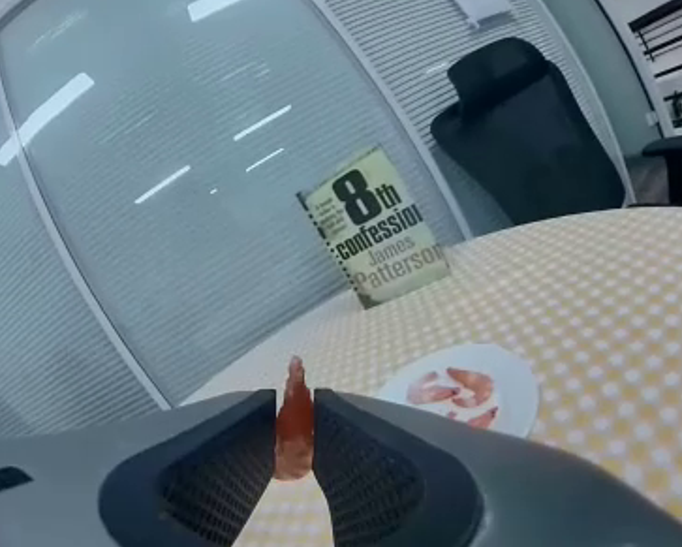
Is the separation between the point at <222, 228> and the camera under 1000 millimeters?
Yes.
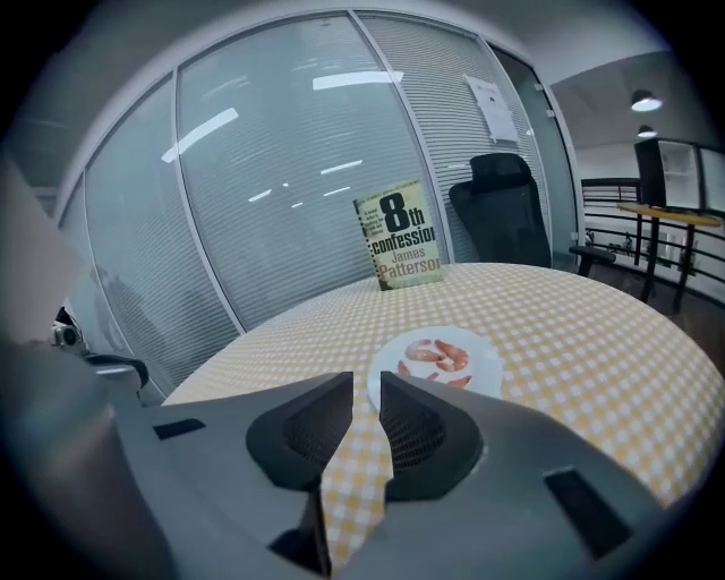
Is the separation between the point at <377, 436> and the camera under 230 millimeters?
Yes.
